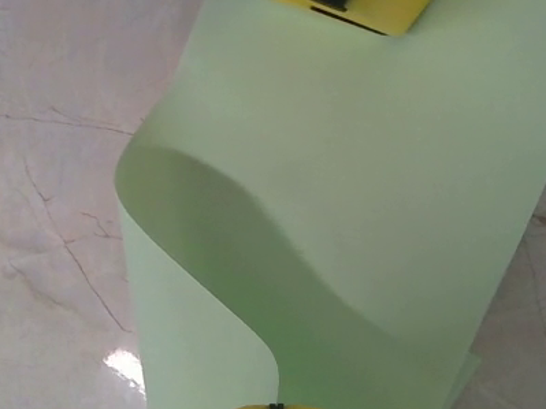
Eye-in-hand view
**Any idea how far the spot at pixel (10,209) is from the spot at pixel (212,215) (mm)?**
It's about 68 mm.

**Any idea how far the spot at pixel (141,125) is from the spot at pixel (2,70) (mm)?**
It's about 56 mm.

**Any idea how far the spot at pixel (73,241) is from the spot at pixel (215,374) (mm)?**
It's about 56 mm.

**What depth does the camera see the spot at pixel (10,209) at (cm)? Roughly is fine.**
Around 16 cm.

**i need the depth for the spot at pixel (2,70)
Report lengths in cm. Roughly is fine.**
About 17 cm from the camera.

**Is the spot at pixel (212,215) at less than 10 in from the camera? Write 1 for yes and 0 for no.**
1

